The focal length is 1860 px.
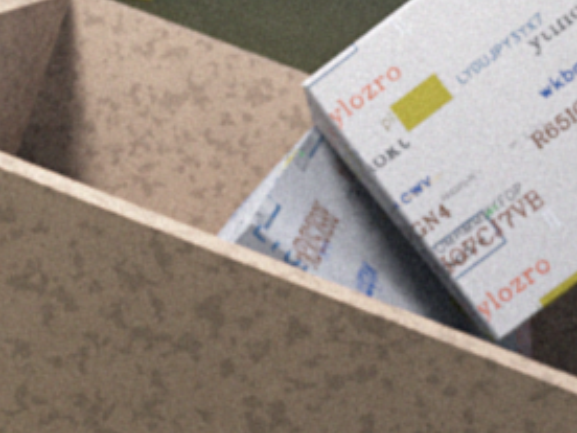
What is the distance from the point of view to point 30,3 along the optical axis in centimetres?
60.7

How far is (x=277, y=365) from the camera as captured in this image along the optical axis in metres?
0.388

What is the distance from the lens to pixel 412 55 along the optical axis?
18.34 inches

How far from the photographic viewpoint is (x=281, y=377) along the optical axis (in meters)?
0.388
